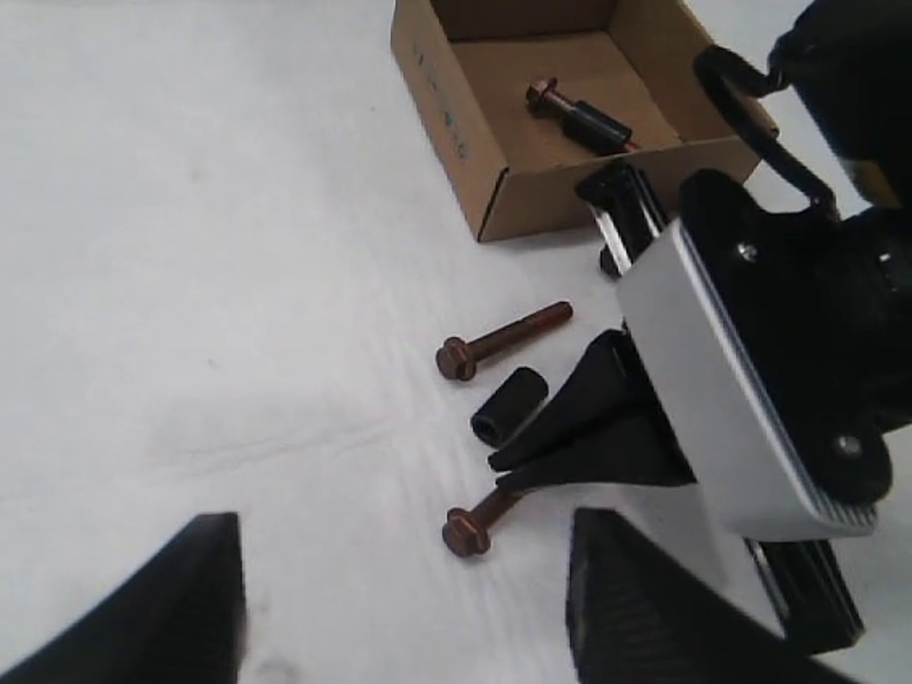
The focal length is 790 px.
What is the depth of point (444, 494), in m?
0.318
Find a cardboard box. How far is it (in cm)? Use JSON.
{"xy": [460, 112], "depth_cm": 38.3}
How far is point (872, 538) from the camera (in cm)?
33.4
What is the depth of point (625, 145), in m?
0.425
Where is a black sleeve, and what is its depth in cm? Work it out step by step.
Pixel: (507, 407)
Edges: (478, 437), (540, 376)
Size in the image = √((540 - 478)² + (437 - 376)²) = 87 px
Actual size ≈ 3.8 cm
Distance = focal length × actual size / size in the image = 790 × 3.8 / 87 = 34.5 cm
